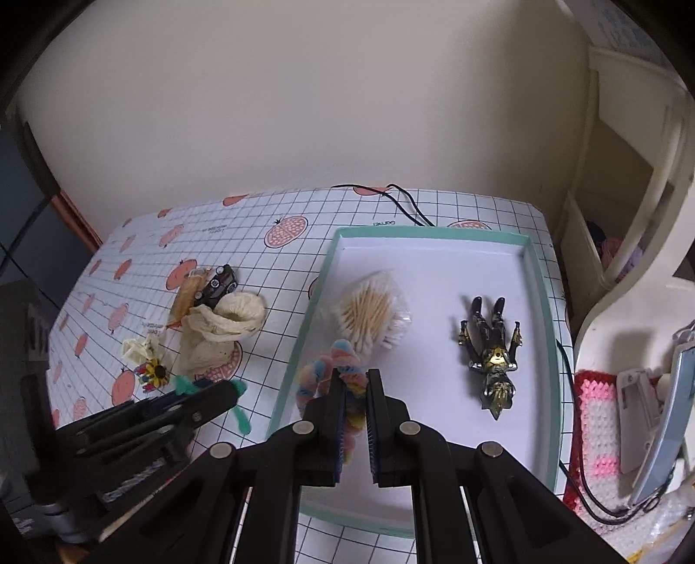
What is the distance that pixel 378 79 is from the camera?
0.298m

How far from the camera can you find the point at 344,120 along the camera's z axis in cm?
37.8

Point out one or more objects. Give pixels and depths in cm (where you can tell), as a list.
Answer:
- grid-patterned tablecloth (278, 269): 33.6 cm
- orange snack packet (187, 300): 31.1 cm
- small black toy car (220, 282): 30.8 cm
- crumpled cream cloth bag (226, 326): 25.2 cm
- teal-rimmed tray (539, 278): 22.1 cm
- black cable (413, 202)

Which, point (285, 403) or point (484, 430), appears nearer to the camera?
point (484, 430)

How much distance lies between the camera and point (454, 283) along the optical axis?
0.872 feet

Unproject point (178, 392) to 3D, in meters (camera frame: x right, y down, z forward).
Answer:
(-0.112, 0.056, 0.139)

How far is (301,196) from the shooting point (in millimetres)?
425

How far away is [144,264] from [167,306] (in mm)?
209

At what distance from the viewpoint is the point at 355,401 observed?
11.3 cm

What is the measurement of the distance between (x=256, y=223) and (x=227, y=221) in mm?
78

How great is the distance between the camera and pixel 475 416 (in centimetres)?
19.2

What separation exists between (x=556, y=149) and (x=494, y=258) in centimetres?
25.9

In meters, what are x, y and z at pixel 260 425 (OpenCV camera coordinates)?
(-0.088, 0.114, 0.226)

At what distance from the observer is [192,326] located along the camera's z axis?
257 mm

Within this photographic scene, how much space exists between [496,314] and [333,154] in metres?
0.401

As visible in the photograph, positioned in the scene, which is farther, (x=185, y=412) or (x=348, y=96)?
(x=348, y=96)

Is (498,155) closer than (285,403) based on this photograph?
No

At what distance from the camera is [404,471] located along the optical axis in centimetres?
6.6
